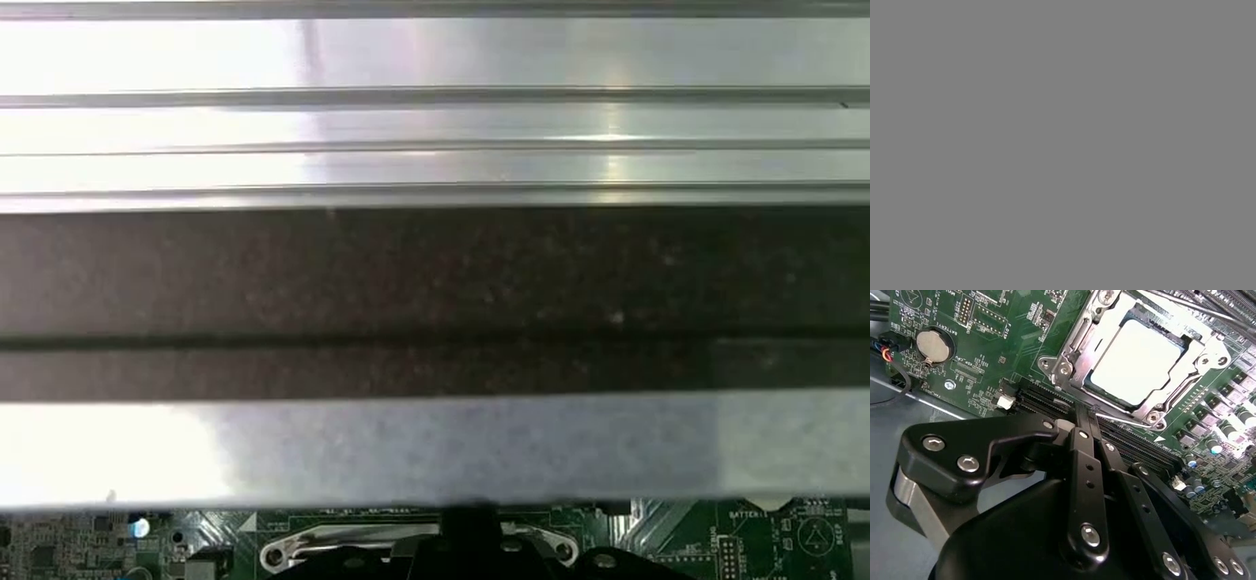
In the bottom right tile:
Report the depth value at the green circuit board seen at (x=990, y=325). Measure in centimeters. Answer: Approx. 14.3 cm.
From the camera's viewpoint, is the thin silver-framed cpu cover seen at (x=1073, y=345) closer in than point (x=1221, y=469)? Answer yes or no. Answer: Yes.
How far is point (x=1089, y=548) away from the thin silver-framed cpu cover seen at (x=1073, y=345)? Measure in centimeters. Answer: Approx. 11.3 cm.
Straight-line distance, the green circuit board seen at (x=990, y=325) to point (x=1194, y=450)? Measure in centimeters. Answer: Approx. 17.2 cm.
